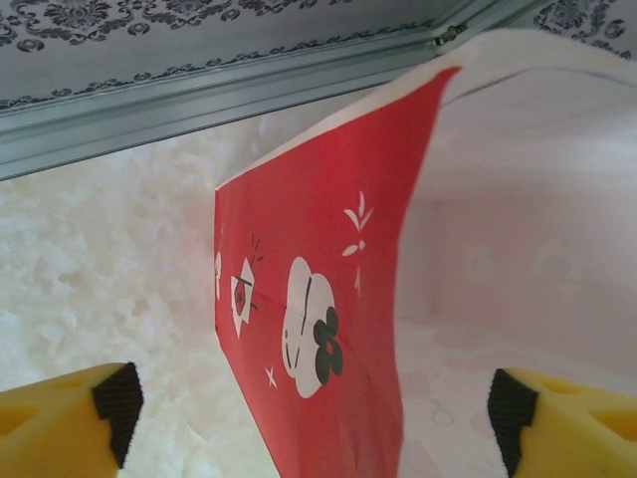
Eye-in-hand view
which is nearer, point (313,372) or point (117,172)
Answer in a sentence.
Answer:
Between point (313,372) and point (117,172), the one that comes first in depth is point (313,372).
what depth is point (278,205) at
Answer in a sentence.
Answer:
In this image, the depth of point (278,205) is roughly 137 millimeters.
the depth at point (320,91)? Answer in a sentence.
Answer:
The camera sees point (320,91) at a depth of 340 millimeters.
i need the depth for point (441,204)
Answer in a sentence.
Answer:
In this image, the depth of point (441,204) is roughly 363 millimeters.
